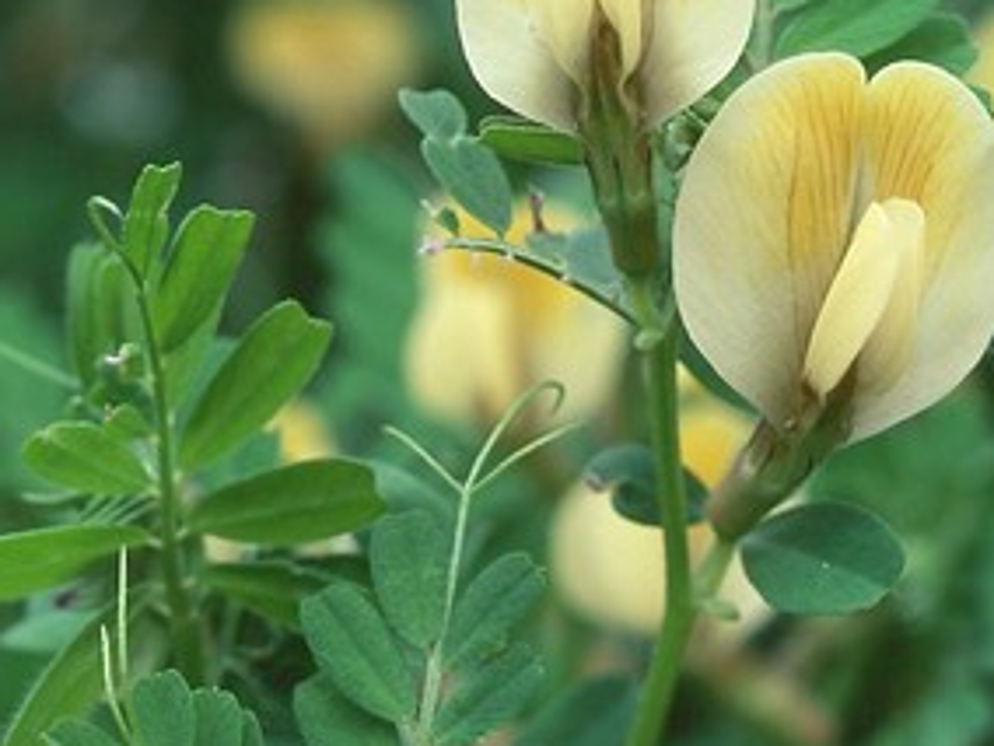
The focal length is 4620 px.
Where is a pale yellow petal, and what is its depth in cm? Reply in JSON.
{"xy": [957, 229], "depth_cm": 25.2}
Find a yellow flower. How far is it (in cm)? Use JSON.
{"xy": [845, 239], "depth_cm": 25.3}
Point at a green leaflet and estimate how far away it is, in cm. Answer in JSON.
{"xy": [29, 562], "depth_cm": 26.3}
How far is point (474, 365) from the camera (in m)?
0.341
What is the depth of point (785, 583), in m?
0.264
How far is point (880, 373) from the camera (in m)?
0.252
